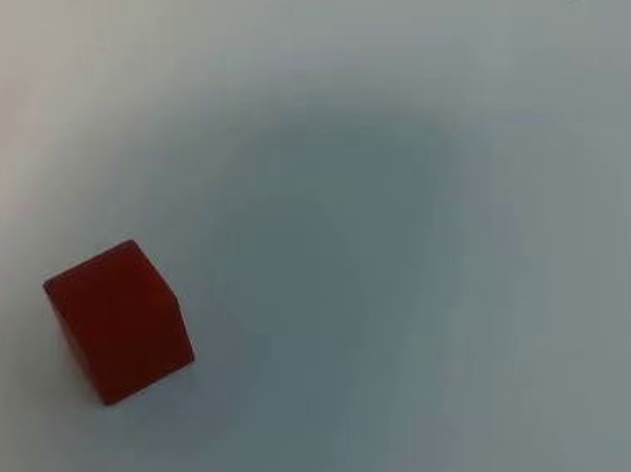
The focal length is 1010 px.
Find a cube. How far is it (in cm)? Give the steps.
Pixel: (115, 305)
Edge pixels: (91, 258), (152, 381)
Span in pixels = sqrt((152 - 91)**2 + (381 - 258)**2) = 137 px
Physical span ~ 6.7 cm
Distance from the camera = focal length * physical span / span in pixels = 1010 * 6.7 / 137 = 49.4 cm
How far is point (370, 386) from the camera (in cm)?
47.8
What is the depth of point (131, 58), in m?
0.679
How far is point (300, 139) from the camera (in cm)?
60.1
